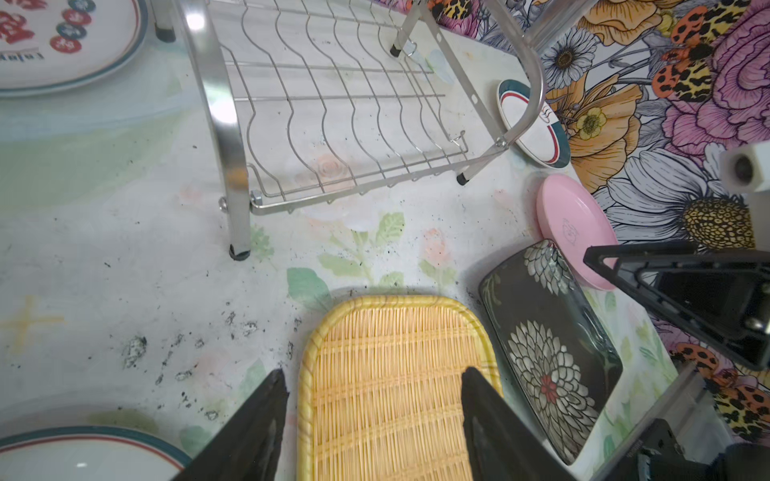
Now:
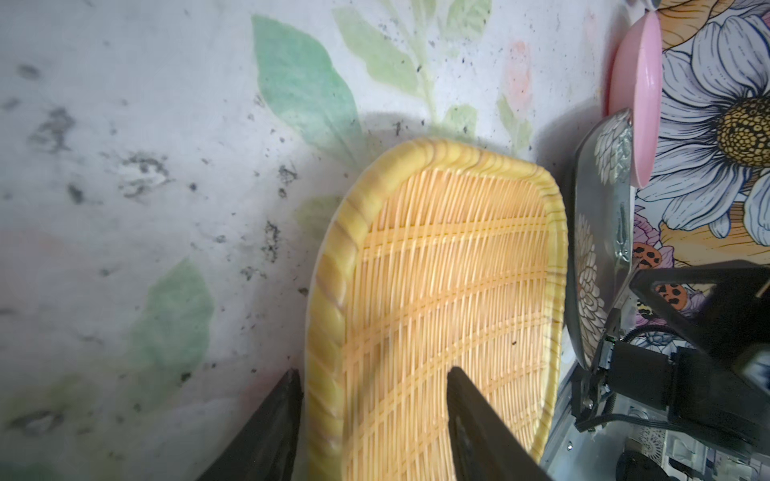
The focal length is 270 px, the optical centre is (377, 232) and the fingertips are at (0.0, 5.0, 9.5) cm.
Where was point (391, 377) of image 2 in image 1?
[349, 423]
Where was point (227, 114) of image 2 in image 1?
[276, 303]
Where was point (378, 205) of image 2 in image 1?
[326, 330]
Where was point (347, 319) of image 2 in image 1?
[315, 380]
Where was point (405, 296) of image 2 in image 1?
[355, 376]
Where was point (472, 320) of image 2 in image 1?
[418, 402]
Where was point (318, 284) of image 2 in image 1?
[303, 363]
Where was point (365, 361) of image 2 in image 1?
[328, 406]
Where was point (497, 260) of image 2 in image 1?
[431, 358]
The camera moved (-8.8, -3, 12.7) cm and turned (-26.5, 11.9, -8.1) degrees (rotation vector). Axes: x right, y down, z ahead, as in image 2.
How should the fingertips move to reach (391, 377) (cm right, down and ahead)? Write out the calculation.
In image 1: (349, 423)
Lens distortion: small
Corrected for the turn = (349, 423) rotated by (26.5, -11.9, 8.1) degrees = (284, 270)
Parallax in x = 284 − 391 = -107 px
Pixels from centre = 284 − 377 = -93 px
Depth = (focal length × move right − pixels from centre × move ahead) / parallax = (270 × (-8.8) − (-93) × 12.7) / (-107) = (-2376 − (-1181.1)) / (-107) = -1194.9 / (-107) = 11.2 cm
Right of the camera ≈ 0.6 cm
Down from the camera ≈ 5.6 cm
Offset = (right, down, depth) − fingertips = (0.6, 5.6, 11.2) − (0.0, 5.0, 9.5) = (0.6, 0.6, 1.7) cm
Between the fingers? maybe
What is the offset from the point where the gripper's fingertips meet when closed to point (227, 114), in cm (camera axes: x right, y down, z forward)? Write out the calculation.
In image 1: (276, 303)
Lens distortion: small, but non-square pixels can throw off triangulation
Depth by eye ≈ 7.9 cm
Right of the camera ≈ -4.4 cm
Down from the camera ≈ -3.2 cm
Offset = (right, down, depth) − fingertips = (-4.4, -3.2, 7.9) − (0.0, 5.0, 9.5) = (-4.4, -8.2, -1.6) cm
Between the fingers? no
